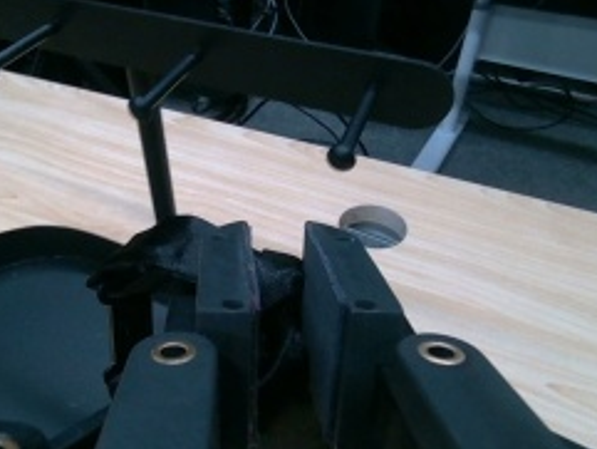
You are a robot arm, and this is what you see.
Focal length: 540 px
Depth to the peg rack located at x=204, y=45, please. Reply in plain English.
196mm.

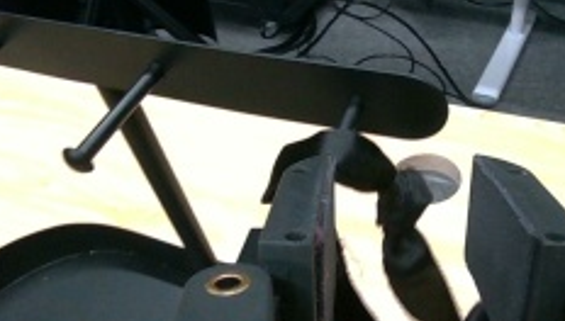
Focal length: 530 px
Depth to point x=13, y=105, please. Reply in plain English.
523mm.

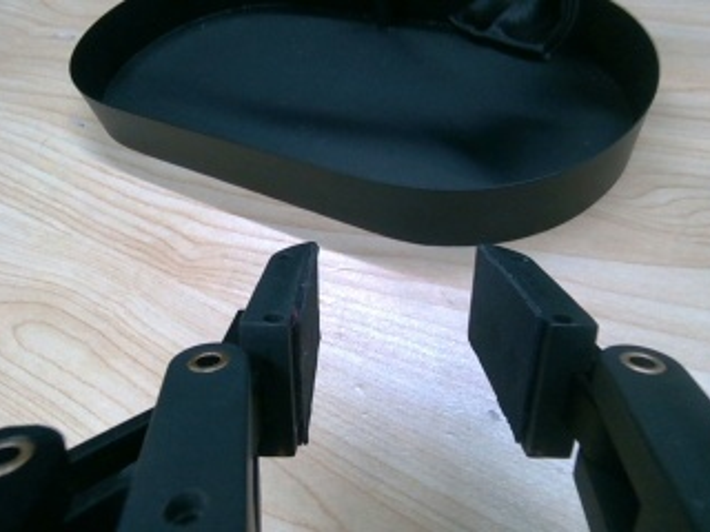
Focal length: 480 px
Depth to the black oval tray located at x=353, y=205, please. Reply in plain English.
183mm.

